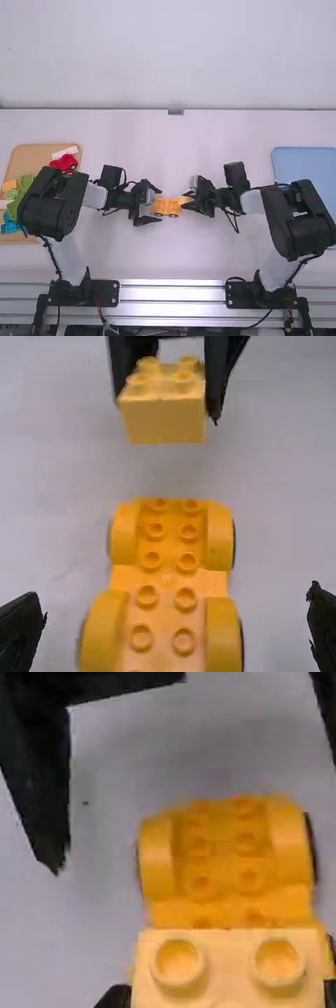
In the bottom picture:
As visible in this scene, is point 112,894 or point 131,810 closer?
point 112,894

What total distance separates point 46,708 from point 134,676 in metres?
0.035

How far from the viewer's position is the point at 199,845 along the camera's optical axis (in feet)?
0.591

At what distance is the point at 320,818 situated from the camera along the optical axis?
208 mm

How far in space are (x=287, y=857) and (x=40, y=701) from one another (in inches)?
3.93

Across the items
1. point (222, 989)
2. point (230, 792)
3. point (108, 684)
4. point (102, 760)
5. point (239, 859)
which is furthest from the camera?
point (102, 760)

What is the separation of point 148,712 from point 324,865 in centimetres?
12.8

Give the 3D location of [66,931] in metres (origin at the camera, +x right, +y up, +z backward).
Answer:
(-0.037, -0.033, -0.202)

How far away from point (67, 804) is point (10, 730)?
0.122 feet

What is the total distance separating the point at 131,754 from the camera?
0.256 meters

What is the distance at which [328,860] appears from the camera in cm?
19.5

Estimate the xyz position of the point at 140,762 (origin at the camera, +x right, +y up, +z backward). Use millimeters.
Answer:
(-12, 36, -251)

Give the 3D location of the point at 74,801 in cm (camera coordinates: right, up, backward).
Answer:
(-4.1, 1.7, -24.4)

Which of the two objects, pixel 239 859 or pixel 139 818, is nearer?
pixel 239 859

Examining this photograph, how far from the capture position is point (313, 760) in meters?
0.228

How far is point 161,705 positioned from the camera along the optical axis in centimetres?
27.5

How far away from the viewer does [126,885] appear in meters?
0.208

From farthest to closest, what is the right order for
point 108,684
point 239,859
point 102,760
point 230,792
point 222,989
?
point 102,760, point 230,792, point 108,684, point 239,859, point 222,989

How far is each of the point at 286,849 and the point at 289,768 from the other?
0.071m

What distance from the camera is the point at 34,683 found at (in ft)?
0.612

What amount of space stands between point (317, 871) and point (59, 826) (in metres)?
0.092

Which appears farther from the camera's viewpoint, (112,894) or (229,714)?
(229,714)

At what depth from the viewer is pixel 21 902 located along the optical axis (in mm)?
215
